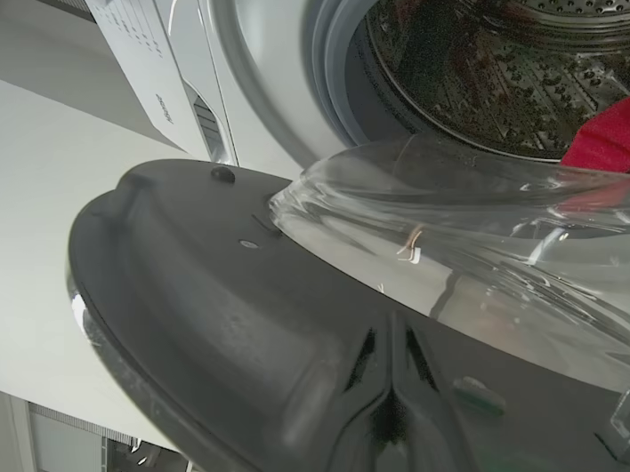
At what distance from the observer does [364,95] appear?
14.49 inches

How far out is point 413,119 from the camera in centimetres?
42.8

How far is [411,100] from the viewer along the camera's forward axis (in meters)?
0.430

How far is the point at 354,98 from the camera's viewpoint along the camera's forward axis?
358 millimetres
